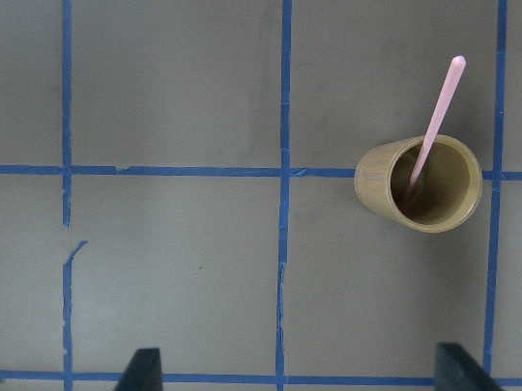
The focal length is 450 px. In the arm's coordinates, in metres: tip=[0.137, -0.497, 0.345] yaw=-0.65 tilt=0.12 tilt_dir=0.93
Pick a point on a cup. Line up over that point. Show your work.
Cup: at (444, 200)
Spot straight below the gripper: (274, 245)
Error right in the image ~ 0.161 m
Error up in the image ~ 0.049 m
Image right, in the arm's axes = (cos(yaw), sin(yaw)) = (cos(-0.65), sin(-0.65)) = (0.796, -0.605)
Image up, in the arm's axes = (-sin(yaw), cos(yaw)) = (0.605, 0.796)
Move = error right * image right + error up * image up = 0.161 * (0.796, -0.605) + 0.049 * (0.605, 0.796) = (0.158, -0.058) m
Goal = tip + move = (0.137, -0.497) + (0.158, -0.058) = (0.295, -0.555) m
Distance to move = sqrt(0.158**2 + (-0.058)**2) = 0.168 m
Lined up before the move (within 0.02 m)? 0.168 >= 0.02, so no
